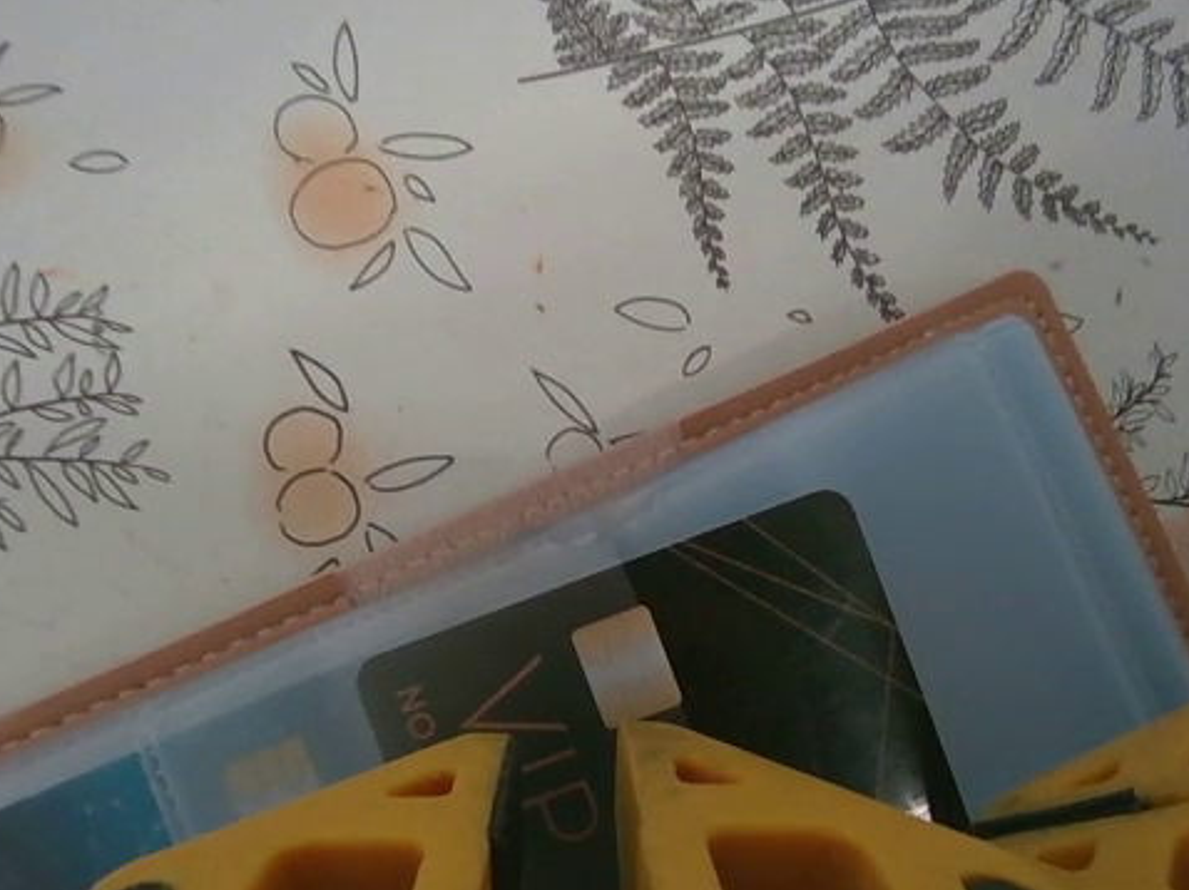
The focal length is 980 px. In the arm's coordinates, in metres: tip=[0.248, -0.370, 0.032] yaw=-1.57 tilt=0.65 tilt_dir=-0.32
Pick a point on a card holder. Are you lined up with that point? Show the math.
Card holder: at (1050, 630)
Spot straight below the gripper: (554, 767)
Error right in the picture ~ 0.070 m
Error up in the picture ~ 0.011 m
Picture right, in the arm's axes = (cos(yaw), sin(yaw)) = (cos(-1.57), sin(-1.57)) = (0.001, -1.000)
Picture up, in the arm's axes = (-sin(yaw), cos(yaw)) = (1.000, 0.001)
Move = error right * picture right + error up * picture up = 0.070 * (0.001, -1.000) + 0.011 * (1.000, 0.001) = (0.011, -0.070) m
Target = tip + move = (0.248, -0.370) + (0.011, -0.070) = (0.259, -0.440) m
Length of the move = sqrt(0.011**2 + (-0.070)**2) = 0.071 m
Lined up (within 0.02 m)? 0.071 >= 0.02, so no
